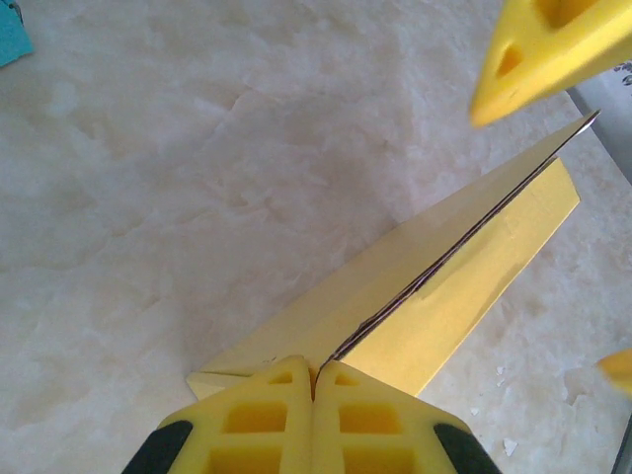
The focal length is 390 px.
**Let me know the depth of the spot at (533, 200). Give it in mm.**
roughly 189 mm

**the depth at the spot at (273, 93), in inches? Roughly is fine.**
roughly 12 in

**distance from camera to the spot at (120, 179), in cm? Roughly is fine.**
roughly 24 cm

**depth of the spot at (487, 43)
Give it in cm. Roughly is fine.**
roughly 49 cm

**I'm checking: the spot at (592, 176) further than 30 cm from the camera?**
yes

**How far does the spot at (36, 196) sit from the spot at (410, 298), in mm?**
roughly 206 mm

